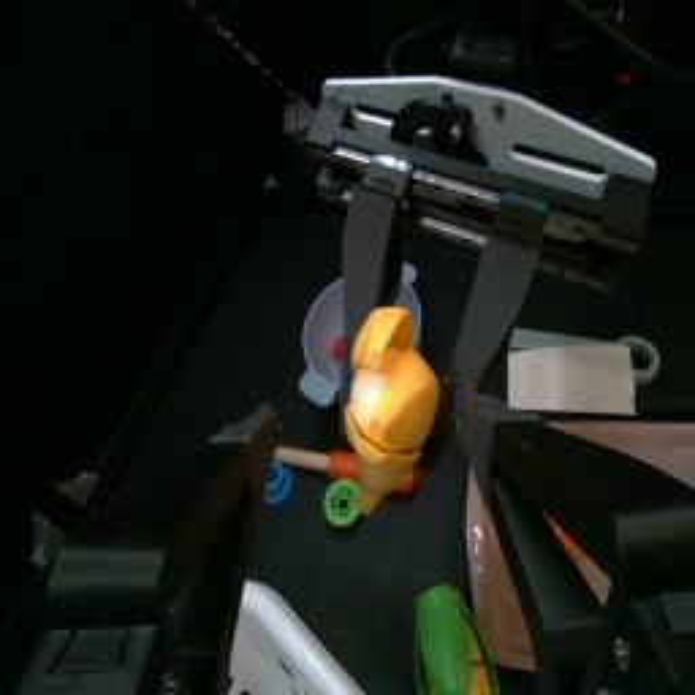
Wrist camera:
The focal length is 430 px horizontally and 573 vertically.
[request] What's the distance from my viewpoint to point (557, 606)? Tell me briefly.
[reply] Close to 0.103 metres.
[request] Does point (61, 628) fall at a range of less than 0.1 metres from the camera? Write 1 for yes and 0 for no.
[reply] 1
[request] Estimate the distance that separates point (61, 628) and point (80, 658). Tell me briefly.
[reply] Roughly 0.005 metres.
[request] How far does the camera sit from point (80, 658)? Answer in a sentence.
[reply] I'd say 0.068 metres.
